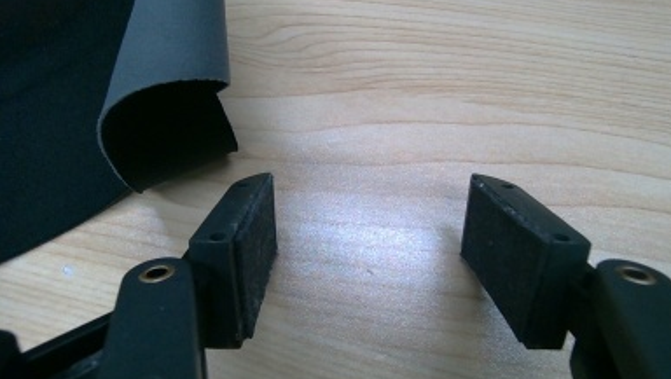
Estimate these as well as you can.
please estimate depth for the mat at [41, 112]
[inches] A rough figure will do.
Estimated at 6 in.
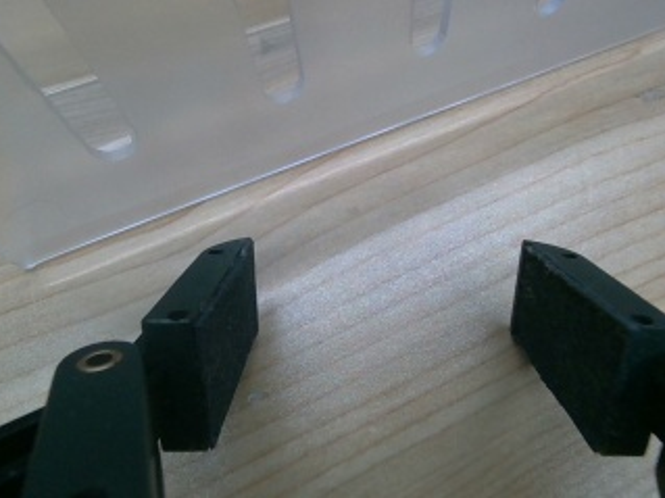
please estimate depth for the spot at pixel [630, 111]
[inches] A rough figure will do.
Estimated at 7 in.
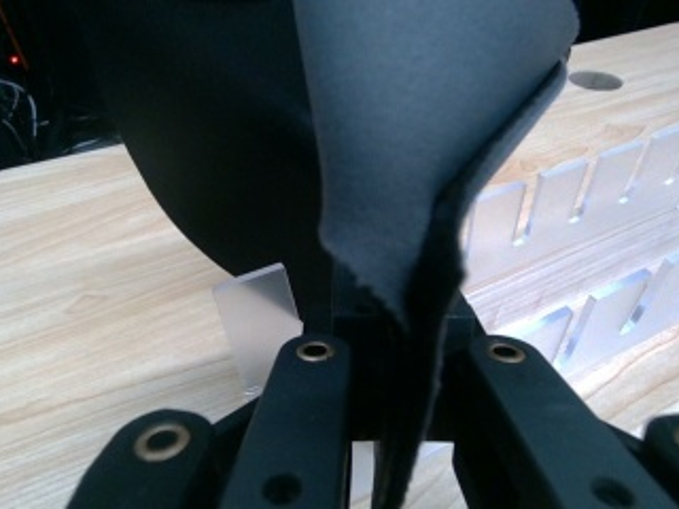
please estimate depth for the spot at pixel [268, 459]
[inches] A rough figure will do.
Estimated at 2 in.
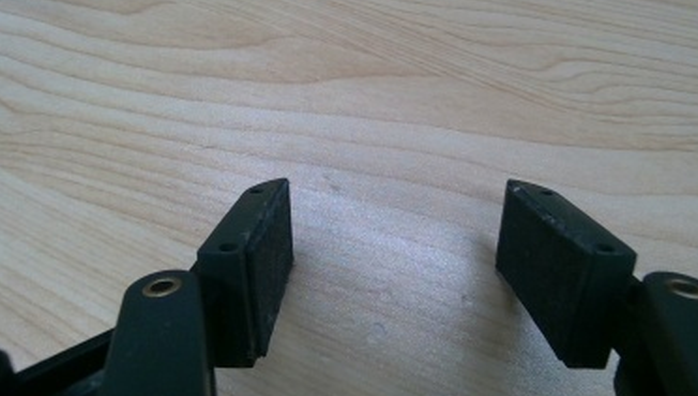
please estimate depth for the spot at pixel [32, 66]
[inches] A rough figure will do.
Estimated at 6 in.
